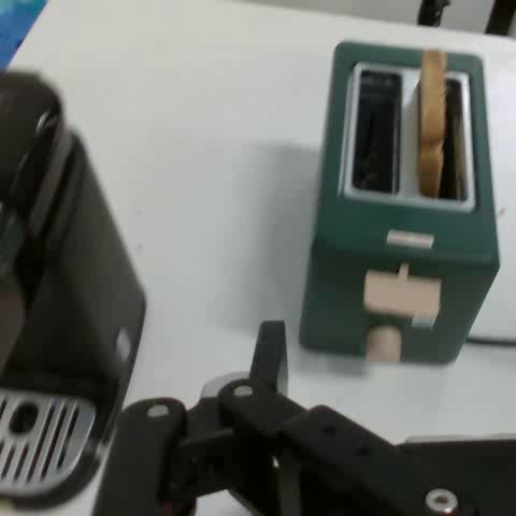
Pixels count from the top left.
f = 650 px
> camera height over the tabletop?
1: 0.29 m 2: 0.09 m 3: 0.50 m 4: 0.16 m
3: 0.50 m
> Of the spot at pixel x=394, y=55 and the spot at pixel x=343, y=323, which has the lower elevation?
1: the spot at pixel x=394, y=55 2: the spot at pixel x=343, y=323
2: the spot at pixel x=343, y=323
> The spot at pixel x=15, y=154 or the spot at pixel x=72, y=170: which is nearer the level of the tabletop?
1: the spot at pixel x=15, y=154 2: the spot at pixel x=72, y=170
2: the spot at pixel x=72, y=170
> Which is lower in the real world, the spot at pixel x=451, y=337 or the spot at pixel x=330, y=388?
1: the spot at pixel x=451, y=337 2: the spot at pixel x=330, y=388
2: the spot at pixel x=330, y=388
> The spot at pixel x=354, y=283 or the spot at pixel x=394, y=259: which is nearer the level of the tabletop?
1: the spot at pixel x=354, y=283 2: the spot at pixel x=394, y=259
1: the spot at pixel x=354, y=283
